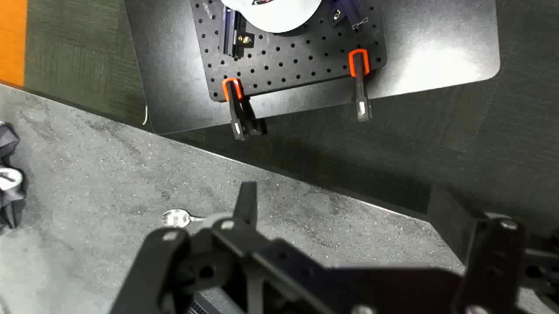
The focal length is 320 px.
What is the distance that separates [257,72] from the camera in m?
0.510

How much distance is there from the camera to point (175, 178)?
2.055 ft

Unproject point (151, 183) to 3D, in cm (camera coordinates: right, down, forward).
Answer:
(-26.2, 5.0, 64.3)

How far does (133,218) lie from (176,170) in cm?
15.4

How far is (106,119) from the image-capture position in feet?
2.096

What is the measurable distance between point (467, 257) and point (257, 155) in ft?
4.806

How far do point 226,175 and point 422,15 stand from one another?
41.2 cm

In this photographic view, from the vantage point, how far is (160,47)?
579 millimetres

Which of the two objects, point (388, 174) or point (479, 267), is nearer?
point (479, 267)

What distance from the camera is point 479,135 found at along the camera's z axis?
1329mm

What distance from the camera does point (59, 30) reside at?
1.704 metres

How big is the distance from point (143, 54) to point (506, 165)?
1409 millimetres

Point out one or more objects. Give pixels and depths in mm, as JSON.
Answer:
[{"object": "drilled board", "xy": [288, 65], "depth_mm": 497}]

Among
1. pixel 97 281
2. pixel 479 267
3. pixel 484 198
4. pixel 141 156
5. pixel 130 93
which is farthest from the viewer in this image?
pixel 130 93

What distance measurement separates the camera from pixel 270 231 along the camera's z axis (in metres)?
0.598

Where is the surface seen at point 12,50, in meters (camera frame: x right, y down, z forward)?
(-1.448, -0.581, 1.723)

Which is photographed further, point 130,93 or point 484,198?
point 130,93

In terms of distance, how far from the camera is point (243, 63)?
51.1 centimetres
